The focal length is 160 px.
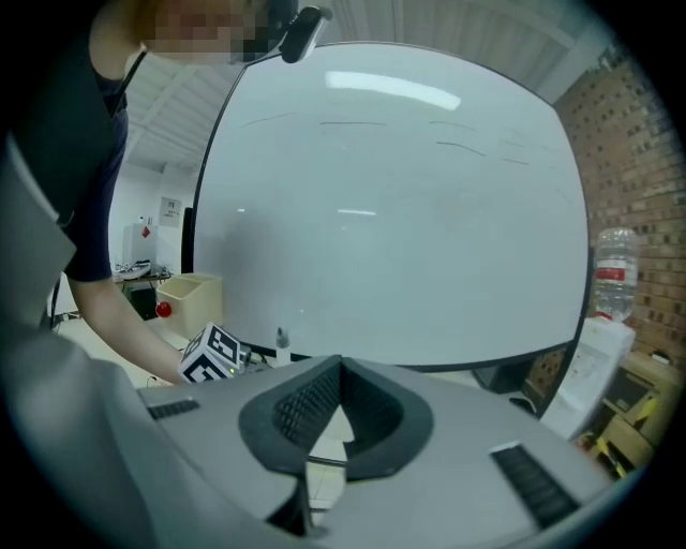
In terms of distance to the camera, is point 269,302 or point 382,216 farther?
point 269,302

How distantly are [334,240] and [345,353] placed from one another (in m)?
0.206

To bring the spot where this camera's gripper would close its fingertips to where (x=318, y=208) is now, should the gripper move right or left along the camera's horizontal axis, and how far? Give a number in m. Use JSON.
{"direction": "left", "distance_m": 0.031}

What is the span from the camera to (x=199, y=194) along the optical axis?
308 mm

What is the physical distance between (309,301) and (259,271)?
114 mm

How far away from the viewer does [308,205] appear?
0.272 meters

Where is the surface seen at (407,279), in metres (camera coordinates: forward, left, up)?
(0.260, -0.113, -0.013)

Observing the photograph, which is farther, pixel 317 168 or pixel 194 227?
pixel 194 227

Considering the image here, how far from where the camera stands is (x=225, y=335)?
0.708 feet

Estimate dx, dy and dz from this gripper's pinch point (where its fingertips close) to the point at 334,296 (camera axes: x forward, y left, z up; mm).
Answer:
(171, 3, 9)

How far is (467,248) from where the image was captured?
243 mm

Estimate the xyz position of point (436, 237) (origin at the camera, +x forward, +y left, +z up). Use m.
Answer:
(0.249, -0.164, 0.058)

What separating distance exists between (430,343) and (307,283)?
0.829 feet

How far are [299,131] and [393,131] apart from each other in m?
0.187

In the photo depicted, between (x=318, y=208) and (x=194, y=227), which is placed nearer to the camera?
(x=318, y=208)

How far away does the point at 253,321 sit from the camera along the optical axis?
30.4 centimetres

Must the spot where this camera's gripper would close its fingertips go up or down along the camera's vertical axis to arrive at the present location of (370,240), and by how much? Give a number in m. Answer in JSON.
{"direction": "up", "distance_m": 0.104}

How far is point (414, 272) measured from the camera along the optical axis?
25.8 cm

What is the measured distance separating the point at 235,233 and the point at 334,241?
0.213 meters

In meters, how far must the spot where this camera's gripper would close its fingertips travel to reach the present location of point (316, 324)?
0.187

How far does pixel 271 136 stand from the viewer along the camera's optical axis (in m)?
0.271

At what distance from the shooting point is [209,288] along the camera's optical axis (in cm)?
28.5

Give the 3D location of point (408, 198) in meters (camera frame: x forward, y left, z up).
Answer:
(0.250, -0.116, 0.123)

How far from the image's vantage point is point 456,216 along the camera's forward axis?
0.242m

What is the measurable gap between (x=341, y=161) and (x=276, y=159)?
13.4cm
